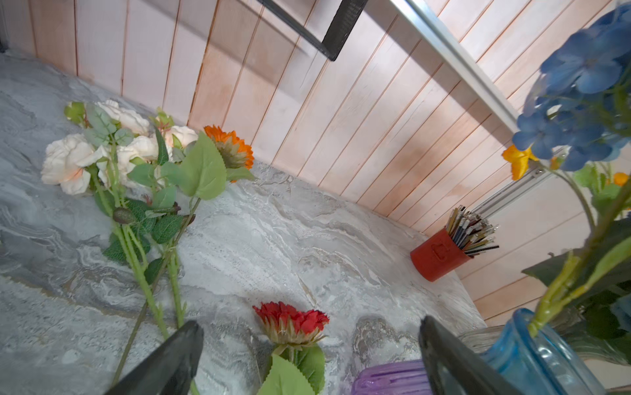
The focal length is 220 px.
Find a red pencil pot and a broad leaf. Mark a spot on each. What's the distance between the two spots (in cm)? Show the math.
Red pencil pot: at (437, 257), depth ≈ 55.8 cm
Broad leaf: at (202, 183), depth ≈ 32.8 cm
Difference across the image ≈ 50.6 cm
Depth difference = 55.8 - 32.8 = 23.0 cm
Total distance = √(difference across the image² + depth difference²) = √(50.6² + 23.0²) = 55.6 cm
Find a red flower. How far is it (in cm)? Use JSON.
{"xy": [292, 327], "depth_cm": 24.4}
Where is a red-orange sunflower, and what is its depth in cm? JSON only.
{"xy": [235, 151], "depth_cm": 38.4}
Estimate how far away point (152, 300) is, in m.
0.225
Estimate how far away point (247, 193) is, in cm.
42.4
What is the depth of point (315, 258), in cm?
41.4
